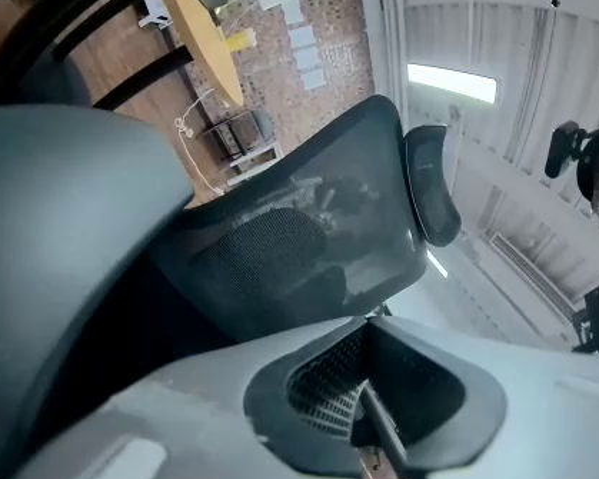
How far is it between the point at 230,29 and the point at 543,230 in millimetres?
4016

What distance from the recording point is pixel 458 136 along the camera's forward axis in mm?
1796

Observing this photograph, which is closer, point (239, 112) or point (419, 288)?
point (239, 112)

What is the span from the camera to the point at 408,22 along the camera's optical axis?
5.250ft

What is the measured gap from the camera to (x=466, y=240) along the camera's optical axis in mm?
2395

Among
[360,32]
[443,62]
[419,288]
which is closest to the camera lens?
[443,62]

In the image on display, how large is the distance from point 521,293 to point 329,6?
410.9cm

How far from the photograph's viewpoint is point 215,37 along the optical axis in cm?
54.9

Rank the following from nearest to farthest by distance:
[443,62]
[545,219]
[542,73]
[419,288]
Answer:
[542,73] < [545,219] < [443,62] < [419,288]

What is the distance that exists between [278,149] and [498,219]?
117.23 inches

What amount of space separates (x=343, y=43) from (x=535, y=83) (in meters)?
2.190

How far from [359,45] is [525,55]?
1949 mm

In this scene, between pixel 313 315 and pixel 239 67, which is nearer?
pixel 313 315

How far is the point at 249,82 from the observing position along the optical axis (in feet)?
7.022

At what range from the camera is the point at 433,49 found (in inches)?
60.20

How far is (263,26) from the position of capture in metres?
1.737

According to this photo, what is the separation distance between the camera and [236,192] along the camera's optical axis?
0.333m

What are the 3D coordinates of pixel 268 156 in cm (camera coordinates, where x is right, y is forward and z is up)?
(-43.3, 269.0, 103.9)

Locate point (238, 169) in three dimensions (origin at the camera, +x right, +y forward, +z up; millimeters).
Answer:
(-809, 2727, 866)

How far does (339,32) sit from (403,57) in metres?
0.863

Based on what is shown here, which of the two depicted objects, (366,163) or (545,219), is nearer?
(366,163)

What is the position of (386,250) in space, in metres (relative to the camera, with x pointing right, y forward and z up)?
(0.213, 0.507, -0.033)

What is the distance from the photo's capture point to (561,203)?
1022 millimetres
